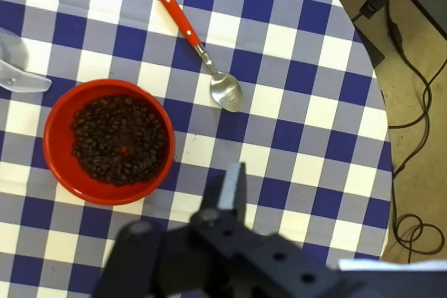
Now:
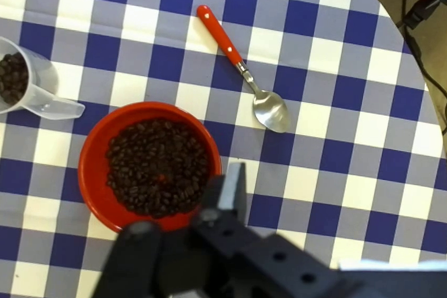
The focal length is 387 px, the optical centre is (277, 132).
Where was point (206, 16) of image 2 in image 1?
[168, 0]
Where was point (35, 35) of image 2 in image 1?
[6, 12]
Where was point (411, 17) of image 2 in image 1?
[366, 8]
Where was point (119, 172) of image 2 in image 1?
[84, 142]
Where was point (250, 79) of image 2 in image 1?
[208, 61]
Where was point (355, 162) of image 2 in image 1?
[304, 142]
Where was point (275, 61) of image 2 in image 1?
[232, 45]
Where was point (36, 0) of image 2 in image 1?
out of view
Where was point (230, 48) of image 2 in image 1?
[189, 31]
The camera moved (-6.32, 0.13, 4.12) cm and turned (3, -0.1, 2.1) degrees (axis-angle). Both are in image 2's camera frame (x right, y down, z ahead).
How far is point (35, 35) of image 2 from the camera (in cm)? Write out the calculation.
Same point in image 1: (6, 12)
Lens distortion: small
Corrected for the turn = (6, 12) rotated by (-3, 0.1, -2.1) degrees = (7, 44)
Parallax in x = 7 - 35 = -28 px
Pixels from centre = 7 - 277 = -270 px
Depth = (focal length · move right - pixels from centre · move ahead) / parallax = (387 · (-6.32) - (-270) · 4.12) / (-28) = (-2445.84 - (-1112.4)) / (-28) = -1333.44 / (-28) = 47.6 cm
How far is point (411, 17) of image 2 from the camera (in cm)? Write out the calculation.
Same point in image 1: (366, 8)
Lens distortion: small
Corrected for the turn = (366, 8) rotated by (-3, 0.1, -2.1) degrees = (361, 27)
Parallax in x = 361 - 411 = -50 px
Pixels from centre = 361 - 277 = 84 px
Depth = (focal length · move right - pixels from centre · move ahead) / parallax = (387 · (-6.32) - 84 · 4.12) / (-50) = (-2445.84 - 346.08) / (-50) = -2791.92 / (-50) = 55.8 cm
